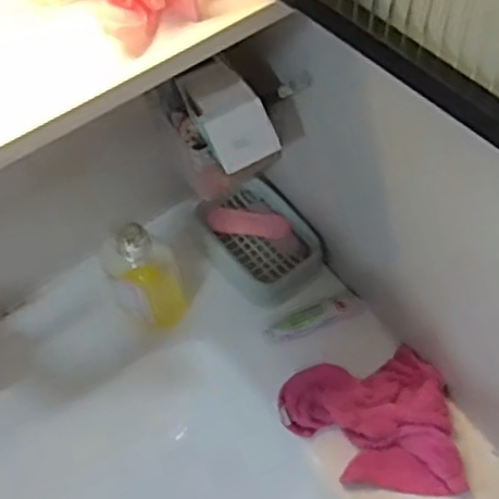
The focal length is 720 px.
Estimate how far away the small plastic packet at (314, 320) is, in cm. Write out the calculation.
Opposite edges: (268, 336), (359, 300)
Real size ≈ 9.4 cm
Size in pixels = √((359 - 268)² + (336 - 300)²) = 98 px
Depth = focal length · real size / size in pixels = 720 · 9.4 / 98 = 69.1 cm
